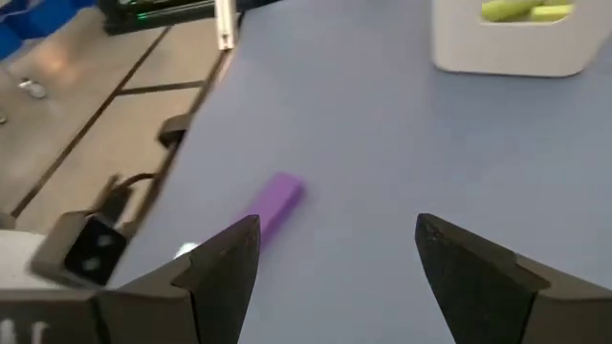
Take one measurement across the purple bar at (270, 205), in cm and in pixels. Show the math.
Real size: about 2.7 cm
Endpoints: (257, 195), (286, 217)
Size in the image = sqrt((286 - 257)^2 + (217 - 195)^2) = 36 px
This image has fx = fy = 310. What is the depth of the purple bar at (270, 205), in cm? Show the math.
Distance = focal length * real size / size in the image = 310 * 2.7 / 36 = 23.2 cm
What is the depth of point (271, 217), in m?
0.219
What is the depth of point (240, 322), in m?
0.085
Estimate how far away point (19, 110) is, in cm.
230.9
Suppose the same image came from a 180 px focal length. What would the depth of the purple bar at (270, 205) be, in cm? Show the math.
Distance = focal length * real size / size in the image = 180 * 2.7 / 36 = 13.5 cm
